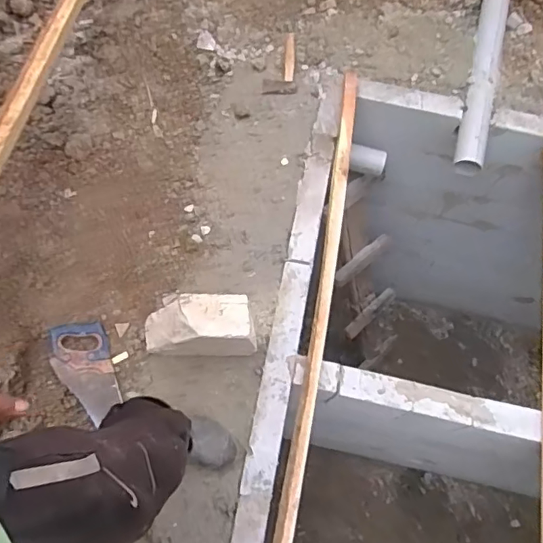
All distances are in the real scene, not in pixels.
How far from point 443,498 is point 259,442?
1640 millimetres

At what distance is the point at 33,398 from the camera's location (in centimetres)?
119.9

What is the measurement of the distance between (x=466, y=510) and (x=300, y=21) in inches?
87.38

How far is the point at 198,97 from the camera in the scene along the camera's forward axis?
1.534m

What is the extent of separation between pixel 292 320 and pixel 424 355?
167.3cm

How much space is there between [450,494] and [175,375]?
1.805 m

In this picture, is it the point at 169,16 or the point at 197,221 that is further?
the point at 169,16

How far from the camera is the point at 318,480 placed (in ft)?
7.499

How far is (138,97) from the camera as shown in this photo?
1.470m

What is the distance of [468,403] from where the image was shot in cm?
127.2

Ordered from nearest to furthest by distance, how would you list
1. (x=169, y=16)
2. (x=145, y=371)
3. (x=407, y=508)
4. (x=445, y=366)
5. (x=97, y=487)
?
(x=97, y=487)
(x=145, y=371)
(x=169, y=16)
(x=407, y=508)
(x=445, y=366)

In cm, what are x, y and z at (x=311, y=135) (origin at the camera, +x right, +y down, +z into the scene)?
(11.7, -39.5, 152.0)

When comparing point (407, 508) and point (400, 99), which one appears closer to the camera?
point (400, 99)

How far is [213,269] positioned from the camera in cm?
137.3

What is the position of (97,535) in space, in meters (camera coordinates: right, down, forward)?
(-0.182, 0.275, 0.545)

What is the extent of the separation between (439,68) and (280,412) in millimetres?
1165

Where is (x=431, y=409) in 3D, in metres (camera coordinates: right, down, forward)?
(0.387, 0.333, 1.264)

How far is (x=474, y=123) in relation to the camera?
61.53 inches

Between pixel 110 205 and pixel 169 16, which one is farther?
pixel 169 16

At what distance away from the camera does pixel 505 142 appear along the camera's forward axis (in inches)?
62.65

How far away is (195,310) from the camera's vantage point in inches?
44.93

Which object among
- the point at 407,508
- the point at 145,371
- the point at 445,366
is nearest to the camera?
the point at 145,371

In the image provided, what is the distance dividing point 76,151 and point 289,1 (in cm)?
85.4
